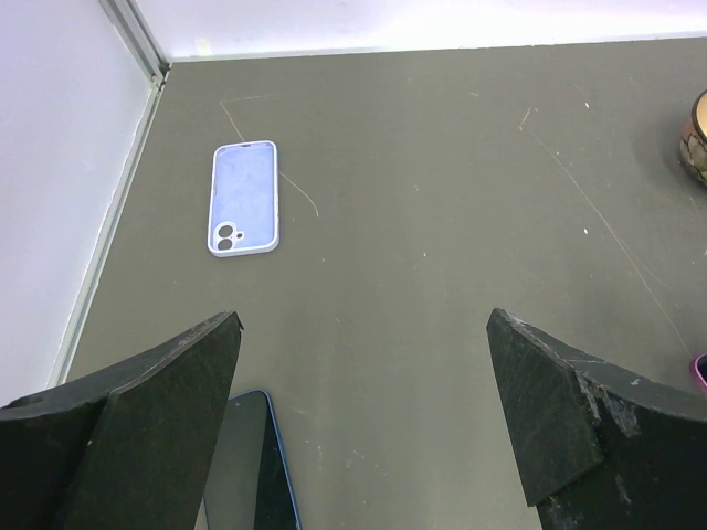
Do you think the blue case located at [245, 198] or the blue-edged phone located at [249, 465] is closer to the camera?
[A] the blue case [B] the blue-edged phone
[B]

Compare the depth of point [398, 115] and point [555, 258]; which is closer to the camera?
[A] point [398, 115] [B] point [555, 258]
[B]

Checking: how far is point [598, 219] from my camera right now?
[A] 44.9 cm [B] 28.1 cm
[A]

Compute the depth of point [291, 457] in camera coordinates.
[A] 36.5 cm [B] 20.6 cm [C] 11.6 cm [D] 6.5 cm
[A]

